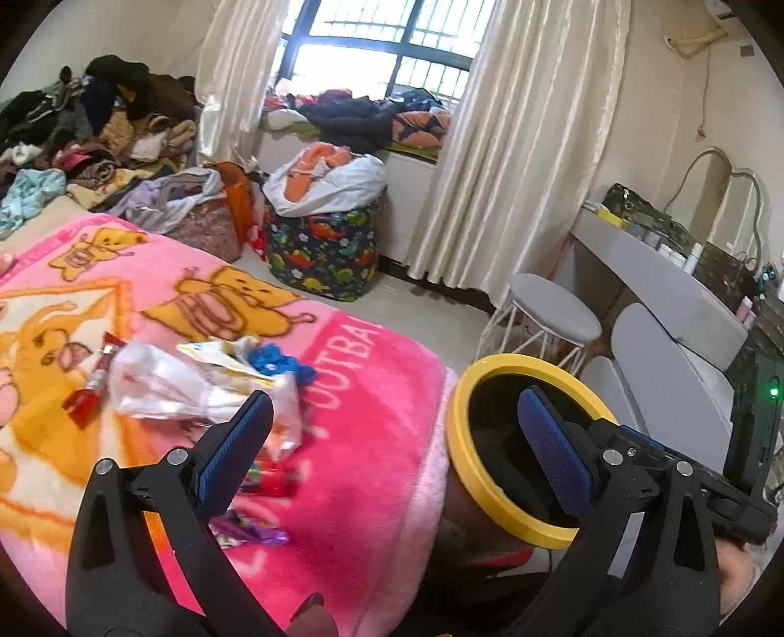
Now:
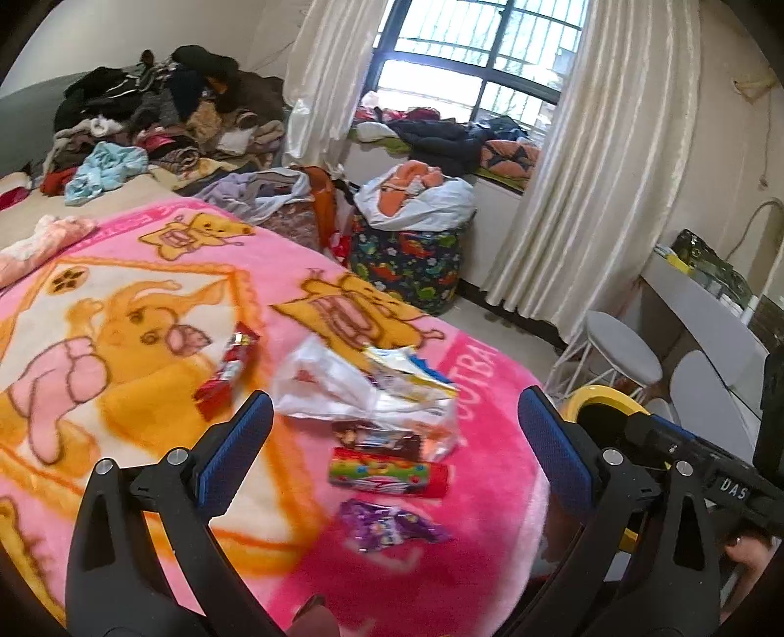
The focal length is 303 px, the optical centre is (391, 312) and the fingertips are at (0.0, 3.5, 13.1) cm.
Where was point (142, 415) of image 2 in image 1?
[40, 430]
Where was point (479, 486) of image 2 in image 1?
[339, 482]
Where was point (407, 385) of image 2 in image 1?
[225, 377]
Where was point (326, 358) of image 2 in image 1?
[151, 358]
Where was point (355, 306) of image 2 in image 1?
[220, 300]
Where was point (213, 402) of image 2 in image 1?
[82, 411]
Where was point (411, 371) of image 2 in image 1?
[223, 363]
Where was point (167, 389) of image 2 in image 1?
[53, 404]
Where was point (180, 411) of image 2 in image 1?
[62, 423]
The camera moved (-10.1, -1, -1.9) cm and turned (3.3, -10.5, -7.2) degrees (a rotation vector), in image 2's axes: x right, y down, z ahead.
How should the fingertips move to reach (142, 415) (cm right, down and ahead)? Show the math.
Match in image 1: (40, 430)
Lens distortion: too large to triangulate
Depth ≈ 17.5 cm
Right of the camera ≈ -20.6 cm
Down from the camera ≈ 8.5 cm
Offset = (right, down, depth) - fingertips = (-20.6, 8.5, 17.5) - (0.0, 3.5, 13.1) = (-20.6, 5.0, 4.4) cm
If I closed now, would that point be between the fingertips? no
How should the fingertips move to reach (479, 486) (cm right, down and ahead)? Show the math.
Match in image 1: (339, 482)
Lens distortion: too large to triangulate
Depth ≈ 23.4 cm
Right of the camera ≈ 8.0 cm
Down from the camera ≈ 15.9 cm
Offset = (right, down, depth) - fingertips = (8.0, 15.9, 23.4) - (0.0, 3.5, 13.1) = (8.0, 12.4, 10.3) cm
If I closed now, would that point be between the fingertips? no
